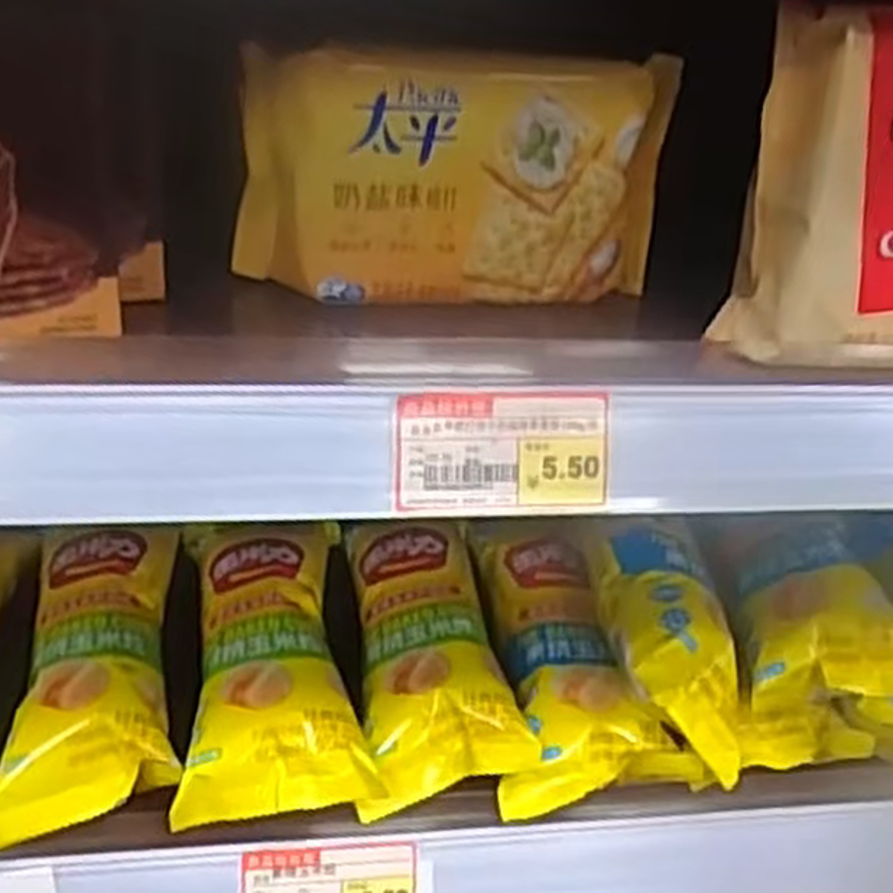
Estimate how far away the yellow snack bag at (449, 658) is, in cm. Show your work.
Endpoints: (382, 523), (392, 815)
Real size ≈ 13.7 cm
Size in pixels = √((392 − 382)² + (815 − 523)²) = 292 px
Focal length ≈ 1100 px
Depth = focal length × real size / size in pixels = 1100 × 13.7 / 292 = 51.6 cm
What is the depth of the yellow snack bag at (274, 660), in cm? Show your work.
Endpoints: (270, 525), (270, 816)
Real size ≈ 13.3 cm
Size in pixels = 816 − 525 = 291 px
Depth = focal length × real size / size in pixels = 1100 × 13.3 / 291 = 50.3 cm
